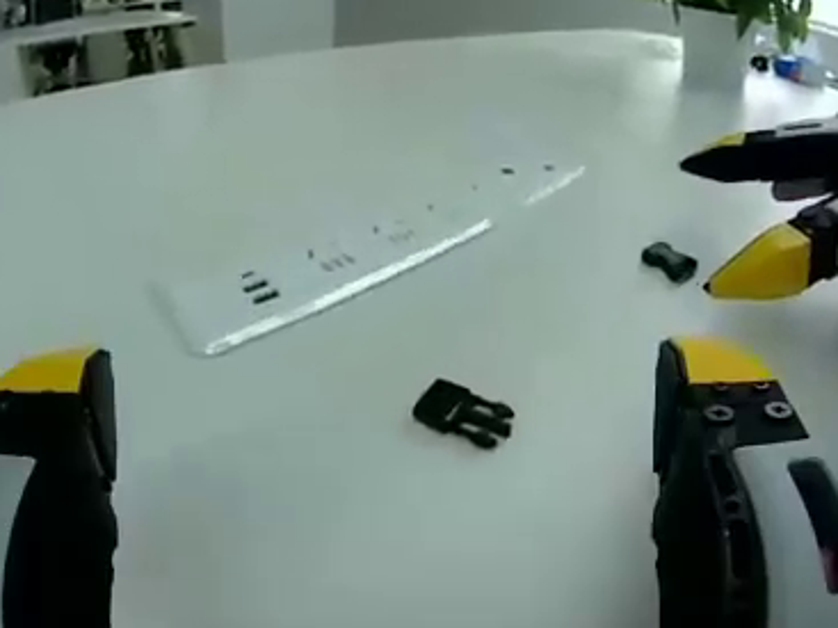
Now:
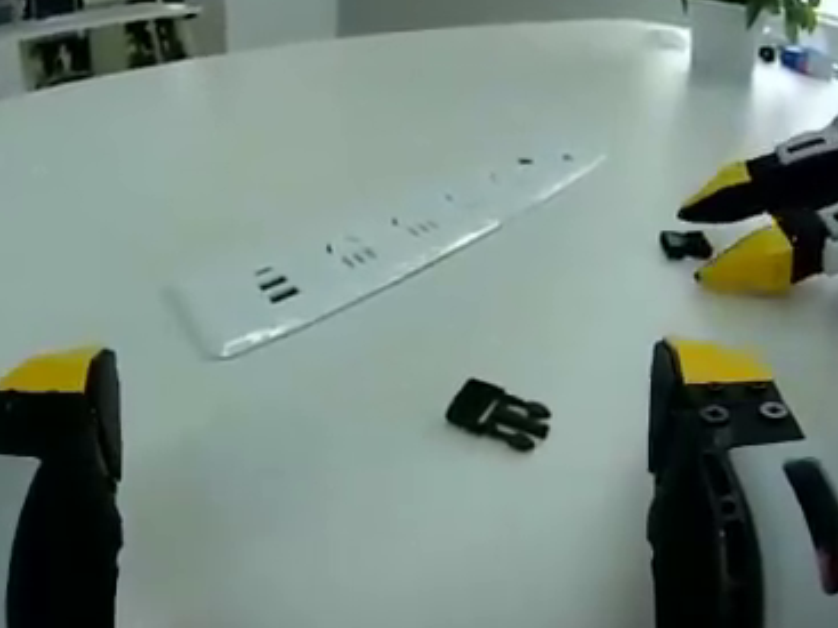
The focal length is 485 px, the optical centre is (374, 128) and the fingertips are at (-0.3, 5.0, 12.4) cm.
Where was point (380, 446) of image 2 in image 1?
[352, 441]
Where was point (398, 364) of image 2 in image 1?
[373, 364]
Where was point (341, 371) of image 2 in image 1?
[318, 369]
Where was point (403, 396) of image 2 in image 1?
[378, 395]
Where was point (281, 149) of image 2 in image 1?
[271, 158]
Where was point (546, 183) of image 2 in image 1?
[528, 193]
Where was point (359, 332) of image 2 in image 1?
[337, 333]
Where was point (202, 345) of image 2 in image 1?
[187, 343]
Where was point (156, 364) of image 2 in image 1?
[146, 359]
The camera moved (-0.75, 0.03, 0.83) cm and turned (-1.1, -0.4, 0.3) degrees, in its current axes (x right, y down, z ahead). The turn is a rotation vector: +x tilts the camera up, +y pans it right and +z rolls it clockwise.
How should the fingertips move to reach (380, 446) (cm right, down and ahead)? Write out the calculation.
In image 1: (352, 441)
Lens distortion: too large to triangulate
Depth by eye ≈ 12.9 cm
Right of the camera ≈ 0.2 cm
Down from the camera ≈ 10.0 cm
Offset = (right, down, depth) − fingertips = (0.2, 10.0, 12.9) − (-0.3, 5.0, 12.4) = (0.5, 5.0, 0.5) cm
Is that point where the fingertips would close? no
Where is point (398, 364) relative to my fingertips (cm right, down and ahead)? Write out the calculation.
In image 1: (373, 364)
Lens distortion: too large to triangulate
Depth by eye ≈ 16.6 cm
Right of the camera ≈ 0.9 cm
Down from the camera ≈ 8.8 cm
Offset = (right, down, depth) − fingertips = (0.9, 8.8, 16.6) − (-0.3, 5.0, 12.4) = (1.2, 3.8, 4.2) cm
Is that point where the fingertips would close? no
